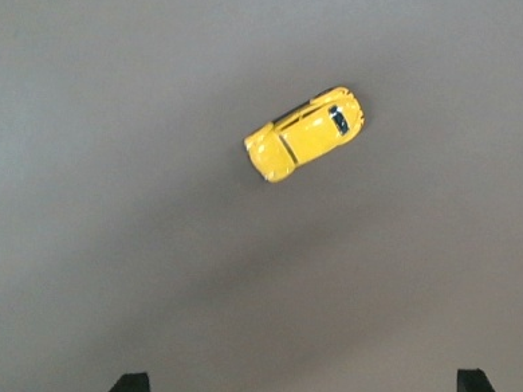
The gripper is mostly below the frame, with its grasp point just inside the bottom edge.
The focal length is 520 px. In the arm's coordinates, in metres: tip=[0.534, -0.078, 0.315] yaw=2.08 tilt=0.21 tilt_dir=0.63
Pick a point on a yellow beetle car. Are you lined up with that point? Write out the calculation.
Yellow beetle car: pixel (323, 124)
Spot straight below the gripper: (313, 148)
Offset right in the picture ~ 0.009 m
Offset up in the picture ~ 0.020 m
Picture right, in the arm's axes = (cos(yaw), sin(yaw)) = (cos(2.08), sin(2.08)) = (-0.487, 0.873)
Picture up, in the arm's axes = (-sin(yaw), cos(yaw)) = (-0.873, -0.487)
Move = offset right * picture right + offset up * picture up = 0.009 * (-0.487, 0.873) + 0.020 * (-0.873, -0.487) = (-0.022, -0.002) m
New position = tip + move = (0.534, -0.078) + (-0.022, -0.002) = (0.512, -0.080) m
Distance to move = sqrt((-0.022)**2 + (-0.002)**2) = 0.022 m
Lined up (within 0.02 m)? 0.022 >= 0.02, so no
